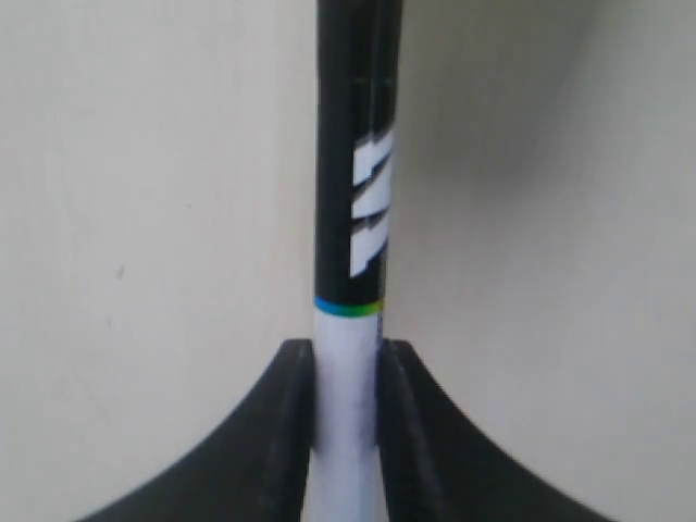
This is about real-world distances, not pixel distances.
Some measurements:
pixel [675, 140]–pixel [163, 98] distance - 12.5 cm
camera-nearest of pixel [163, 98] and pixel [280, 401] - Pixel [280, 401]
straight-line distance pixel [280, 401] to pixel [654, 325] - 10.4 cm
pixel [675, 140] depth value - 12.5 cm
